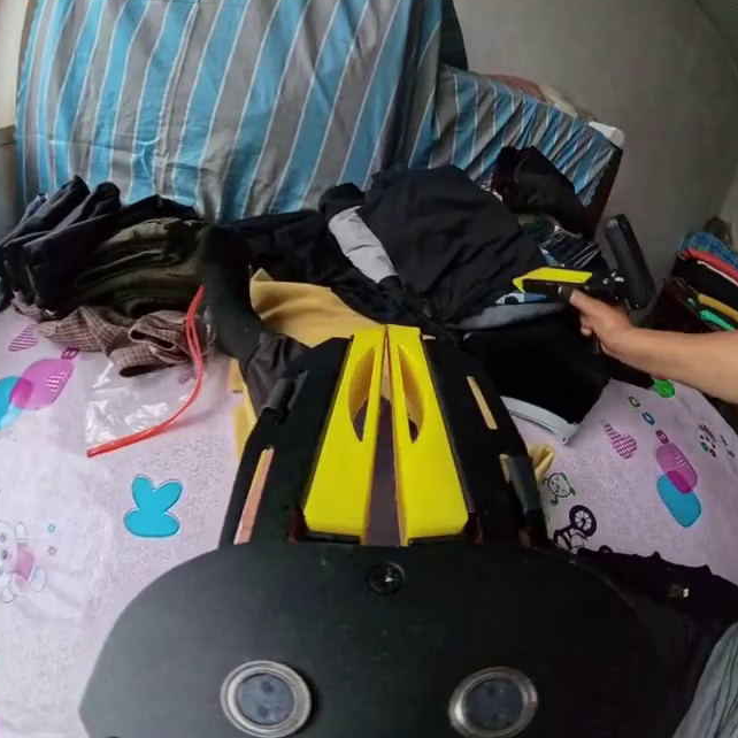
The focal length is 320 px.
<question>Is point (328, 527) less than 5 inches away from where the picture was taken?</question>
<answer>yes</answer>
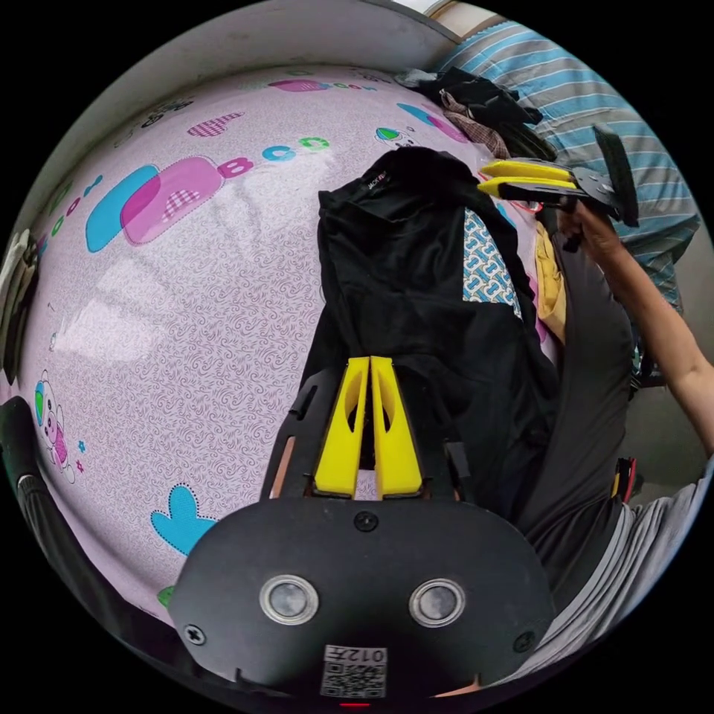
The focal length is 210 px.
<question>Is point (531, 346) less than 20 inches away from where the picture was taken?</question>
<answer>yes</answer>
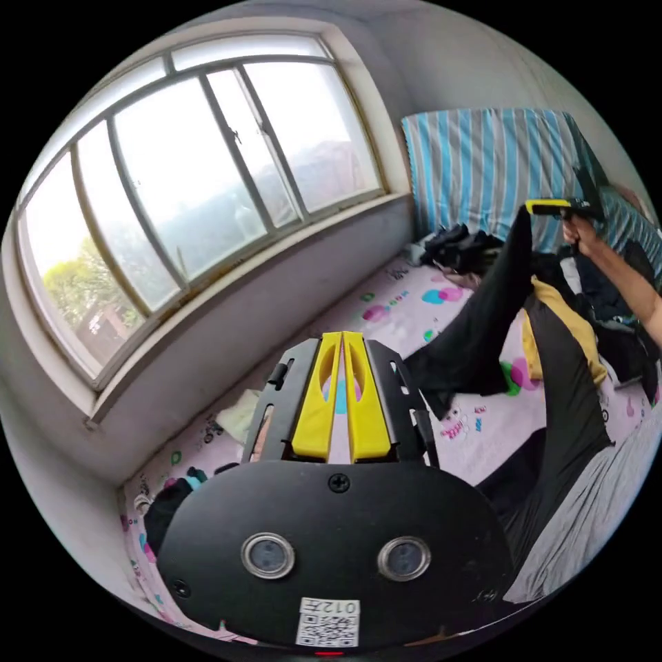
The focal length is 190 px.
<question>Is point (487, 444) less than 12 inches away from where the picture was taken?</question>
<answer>no</answer>
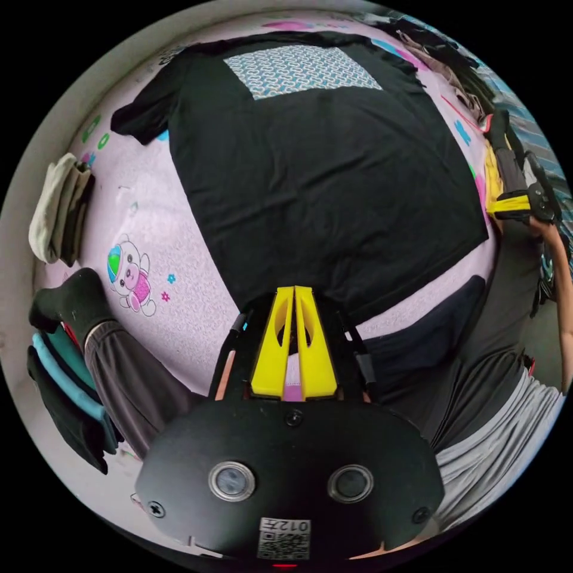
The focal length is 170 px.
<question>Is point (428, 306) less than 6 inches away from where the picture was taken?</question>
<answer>no</answer>
